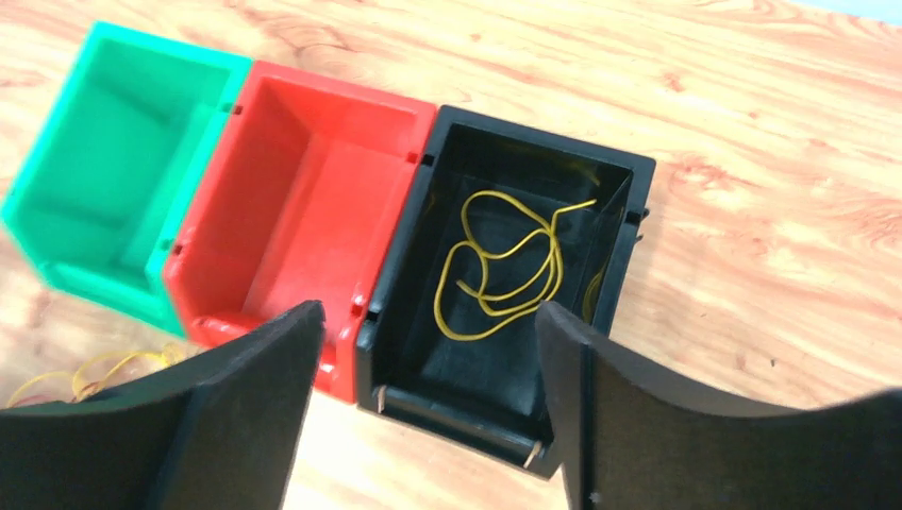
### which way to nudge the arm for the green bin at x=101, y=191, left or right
Left

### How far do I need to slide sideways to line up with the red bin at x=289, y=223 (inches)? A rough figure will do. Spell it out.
Left by four inches

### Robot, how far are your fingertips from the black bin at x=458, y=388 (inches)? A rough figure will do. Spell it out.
Six inches

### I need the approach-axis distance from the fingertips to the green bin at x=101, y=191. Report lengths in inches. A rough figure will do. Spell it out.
Six inches

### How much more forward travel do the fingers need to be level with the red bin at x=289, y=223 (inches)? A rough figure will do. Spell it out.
Six inches

